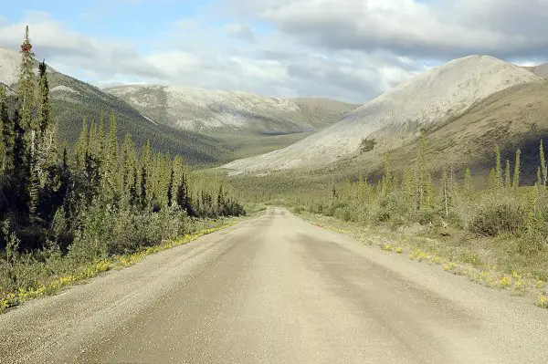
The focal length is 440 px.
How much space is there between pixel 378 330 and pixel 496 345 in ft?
6.22

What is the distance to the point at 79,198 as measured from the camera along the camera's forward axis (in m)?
45.5

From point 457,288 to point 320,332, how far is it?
5936 millimetres

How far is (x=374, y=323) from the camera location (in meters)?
8.30

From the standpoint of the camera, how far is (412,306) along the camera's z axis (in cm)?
975

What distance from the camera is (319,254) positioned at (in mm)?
20141

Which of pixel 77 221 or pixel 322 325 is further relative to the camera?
pixel 77 221

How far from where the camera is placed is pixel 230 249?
21766 mm

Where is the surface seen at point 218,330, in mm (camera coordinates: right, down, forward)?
(-989, 2666, 7852)

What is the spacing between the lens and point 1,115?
52.2m

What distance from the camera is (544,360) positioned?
6566mm

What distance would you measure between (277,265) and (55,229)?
889 inches

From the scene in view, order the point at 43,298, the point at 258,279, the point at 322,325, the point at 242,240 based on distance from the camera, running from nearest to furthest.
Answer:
the point at 322,325, the point at 43,298, the point at 258,279, the point at 242,240

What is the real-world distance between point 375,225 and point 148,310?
4243 cm

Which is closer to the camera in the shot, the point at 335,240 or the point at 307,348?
the point at 307,348

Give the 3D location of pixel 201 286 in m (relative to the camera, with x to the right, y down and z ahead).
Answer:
(-1.98, 2.84, 11.95)

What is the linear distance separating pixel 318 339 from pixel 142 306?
13.7ft

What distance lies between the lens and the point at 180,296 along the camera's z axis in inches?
415

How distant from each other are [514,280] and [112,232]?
18.3 metres

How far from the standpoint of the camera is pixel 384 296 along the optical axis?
10656 mm

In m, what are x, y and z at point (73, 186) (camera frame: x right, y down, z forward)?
(-22.23, 0.51, 48.62)

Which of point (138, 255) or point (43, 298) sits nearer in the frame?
point (43, 298)

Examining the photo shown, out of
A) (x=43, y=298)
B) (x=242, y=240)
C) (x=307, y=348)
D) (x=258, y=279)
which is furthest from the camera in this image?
(x=242, y=240)
